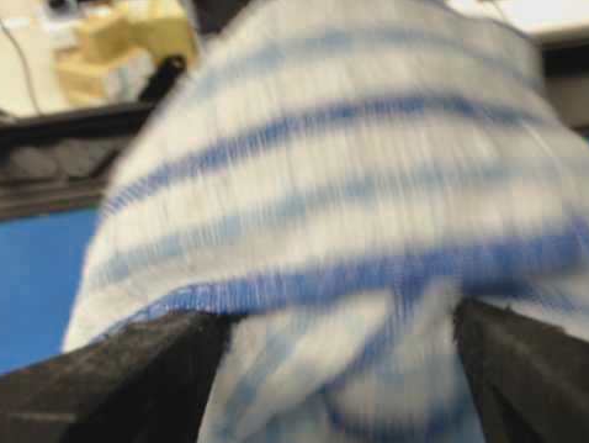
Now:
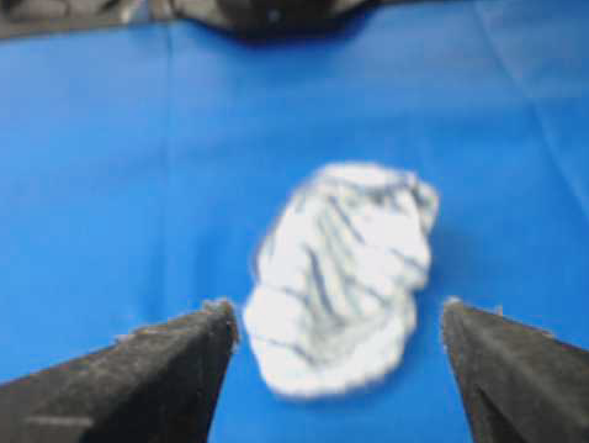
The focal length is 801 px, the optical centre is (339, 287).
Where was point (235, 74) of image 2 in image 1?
hidden
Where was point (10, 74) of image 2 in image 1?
out of view
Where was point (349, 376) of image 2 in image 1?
out of view
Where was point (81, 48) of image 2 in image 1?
[71, 228]
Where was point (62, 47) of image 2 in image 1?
[48, 226]
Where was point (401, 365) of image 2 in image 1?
out of view
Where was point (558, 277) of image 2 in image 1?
out of view
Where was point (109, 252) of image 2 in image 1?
out of view
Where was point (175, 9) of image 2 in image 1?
hidden
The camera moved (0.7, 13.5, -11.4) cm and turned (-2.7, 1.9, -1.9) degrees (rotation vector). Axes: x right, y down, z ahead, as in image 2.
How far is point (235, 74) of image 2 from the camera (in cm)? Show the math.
Match in image 1: hidden, so can't triangulate
Depth by eye ≈ 68.1 cm
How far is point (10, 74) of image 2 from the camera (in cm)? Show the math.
Match in image 1: out of view, so can't triangulate
Depth by eye ≈ 69.5 cm
